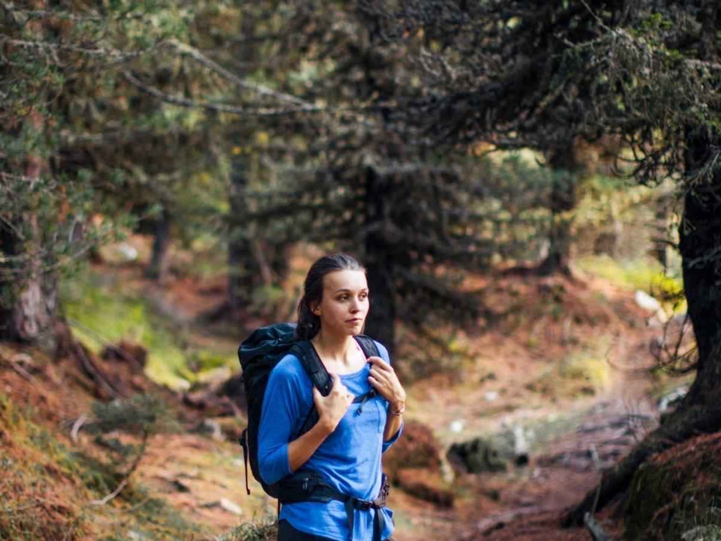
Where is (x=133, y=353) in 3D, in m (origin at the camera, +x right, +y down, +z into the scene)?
(-4.33, 1.59, 16.33)

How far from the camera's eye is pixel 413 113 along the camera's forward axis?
30.5 feet

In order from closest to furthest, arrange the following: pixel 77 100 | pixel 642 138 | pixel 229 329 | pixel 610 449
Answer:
pixel 642 138, pixel 77 100, pixel 610 449, pixel 229 329

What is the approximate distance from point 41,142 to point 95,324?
13369 mm

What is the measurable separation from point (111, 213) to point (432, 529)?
7.37 m

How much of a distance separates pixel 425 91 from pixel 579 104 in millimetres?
2235

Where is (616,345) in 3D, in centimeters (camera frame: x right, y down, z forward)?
(659, 192, 2241)

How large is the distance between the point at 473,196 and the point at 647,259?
1238 centimetres

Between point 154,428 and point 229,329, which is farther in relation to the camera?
point 229,329

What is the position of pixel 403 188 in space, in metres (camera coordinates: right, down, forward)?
(0.81, -1.55, 16.30)

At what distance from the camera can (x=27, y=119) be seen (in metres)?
9.60

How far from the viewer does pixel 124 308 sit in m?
23.4

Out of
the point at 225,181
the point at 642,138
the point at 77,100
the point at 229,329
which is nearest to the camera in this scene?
the point at 642,138

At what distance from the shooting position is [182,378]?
1978 cm

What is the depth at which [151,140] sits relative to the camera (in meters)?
14.4

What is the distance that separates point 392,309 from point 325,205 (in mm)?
2363

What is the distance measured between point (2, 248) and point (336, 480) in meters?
8.42

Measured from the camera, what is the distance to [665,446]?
774cm

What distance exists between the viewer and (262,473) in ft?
12.1

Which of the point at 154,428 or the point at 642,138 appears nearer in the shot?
the point at 642,138

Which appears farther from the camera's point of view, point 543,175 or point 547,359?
point 547,359

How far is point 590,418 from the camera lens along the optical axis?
51.7 feet

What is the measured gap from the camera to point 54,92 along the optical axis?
10163 mm
